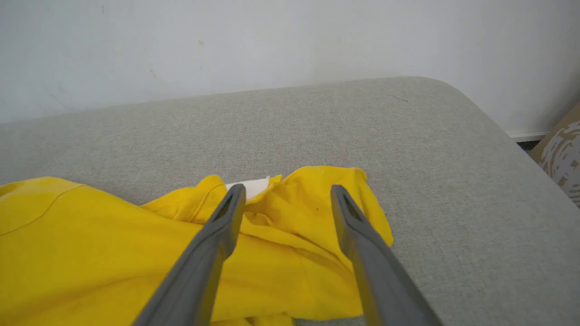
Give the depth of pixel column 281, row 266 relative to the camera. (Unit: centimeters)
16.1

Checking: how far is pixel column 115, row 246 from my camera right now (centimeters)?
17.9

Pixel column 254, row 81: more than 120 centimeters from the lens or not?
No

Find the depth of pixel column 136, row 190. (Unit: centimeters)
22.9

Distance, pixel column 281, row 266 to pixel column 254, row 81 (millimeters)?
439

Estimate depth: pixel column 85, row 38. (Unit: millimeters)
416

